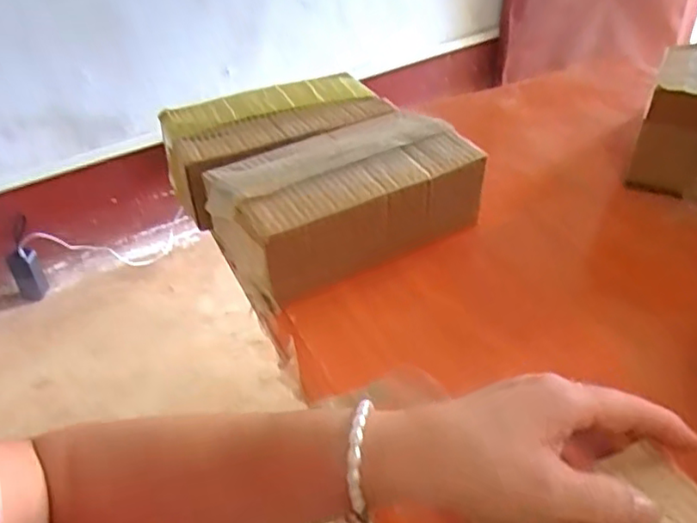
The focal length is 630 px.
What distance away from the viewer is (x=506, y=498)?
0.26m

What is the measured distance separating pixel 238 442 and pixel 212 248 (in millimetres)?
1370

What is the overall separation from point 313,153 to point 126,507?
31.0cm

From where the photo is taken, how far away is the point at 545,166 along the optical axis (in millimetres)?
626

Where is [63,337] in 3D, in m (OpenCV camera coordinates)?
(-0.712, 0.190, 1.561)

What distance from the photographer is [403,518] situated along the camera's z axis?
0.33 metres

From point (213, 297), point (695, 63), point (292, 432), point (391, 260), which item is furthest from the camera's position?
point (213, 297)

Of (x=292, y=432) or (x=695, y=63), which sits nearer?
(x=292, y=432)

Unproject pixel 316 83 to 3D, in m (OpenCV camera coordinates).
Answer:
(-0.033, -0.184, 0.647)

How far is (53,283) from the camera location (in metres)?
1.73

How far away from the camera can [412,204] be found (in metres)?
0.49

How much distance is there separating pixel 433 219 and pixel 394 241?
0.04 m

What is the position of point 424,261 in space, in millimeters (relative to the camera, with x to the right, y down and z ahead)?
(64, 0, 523)

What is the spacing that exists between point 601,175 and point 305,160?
28.1 centimetres

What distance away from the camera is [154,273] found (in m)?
1.60

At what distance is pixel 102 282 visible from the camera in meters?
1.62

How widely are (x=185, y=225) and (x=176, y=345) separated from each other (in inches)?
16.89

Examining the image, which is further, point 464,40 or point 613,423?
point 464,40

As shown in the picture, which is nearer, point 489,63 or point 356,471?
point 356,471

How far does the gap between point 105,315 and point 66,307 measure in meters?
0.11

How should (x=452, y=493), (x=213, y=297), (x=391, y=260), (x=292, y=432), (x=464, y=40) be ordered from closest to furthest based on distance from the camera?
(x=452, y=493) → (x=292, y=432) → (x=391, y=260) → (x=213, y=297) → (x=464, y=40)

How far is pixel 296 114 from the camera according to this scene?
1.927 ft

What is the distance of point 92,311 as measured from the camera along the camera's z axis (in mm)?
1566
